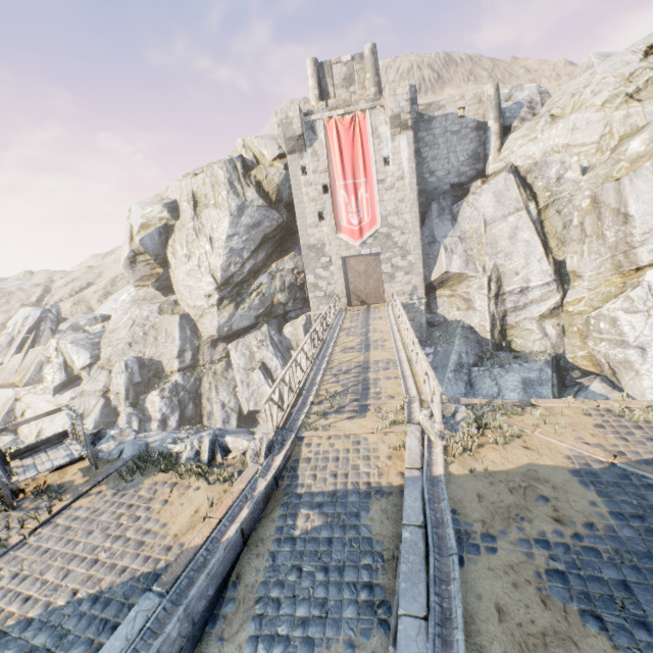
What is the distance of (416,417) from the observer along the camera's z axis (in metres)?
8.72

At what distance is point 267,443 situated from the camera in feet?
27.0

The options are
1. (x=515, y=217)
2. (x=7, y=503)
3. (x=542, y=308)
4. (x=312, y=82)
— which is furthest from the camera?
(x=312, y=82)

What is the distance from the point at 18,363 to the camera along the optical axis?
30531 mm

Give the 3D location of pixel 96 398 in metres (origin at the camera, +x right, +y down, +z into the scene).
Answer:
(-18.74, 5.86, 26.59)

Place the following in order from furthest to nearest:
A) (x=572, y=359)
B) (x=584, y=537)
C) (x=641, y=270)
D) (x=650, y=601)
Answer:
(x=572, y=359), (x=641, y=270), (x=584, y=537), (x=650, y=601)

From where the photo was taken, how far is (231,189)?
25938 mm

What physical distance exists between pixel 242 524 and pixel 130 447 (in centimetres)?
515

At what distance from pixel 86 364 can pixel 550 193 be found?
38328 mm

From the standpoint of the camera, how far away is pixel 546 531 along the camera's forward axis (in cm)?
521

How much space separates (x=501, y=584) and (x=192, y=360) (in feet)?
88.6

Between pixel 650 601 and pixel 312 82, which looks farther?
pixel 312 82

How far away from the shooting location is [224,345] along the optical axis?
28578 mm

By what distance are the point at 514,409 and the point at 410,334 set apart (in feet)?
16.2

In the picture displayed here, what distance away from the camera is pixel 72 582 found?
18.1 feet

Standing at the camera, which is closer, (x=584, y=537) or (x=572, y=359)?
(x=584, y=537)

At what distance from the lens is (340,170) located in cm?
2352

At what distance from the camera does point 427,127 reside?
25.0 metres

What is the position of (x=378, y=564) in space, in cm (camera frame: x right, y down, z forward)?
(89, 410, 561)

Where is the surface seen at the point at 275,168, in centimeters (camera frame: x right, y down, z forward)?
(-409, -1276, 2644)

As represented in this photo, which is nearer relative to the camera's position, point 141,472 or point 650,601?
point 650,601

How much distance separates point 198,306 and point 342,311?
499 inches

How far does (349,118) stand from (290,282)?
12.7 m
